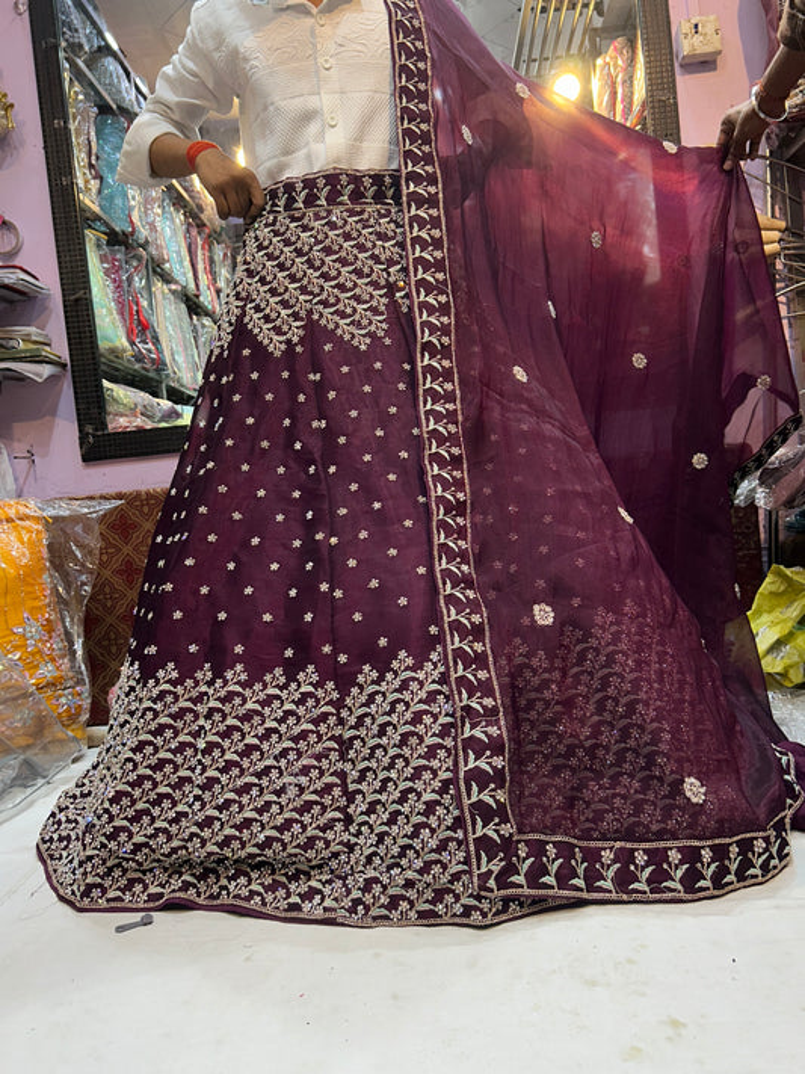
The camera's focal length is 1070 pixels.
Need depth of the maroon lehenga skirt located at (289, 615) from the camera. A rough figure will do.

1.5 m

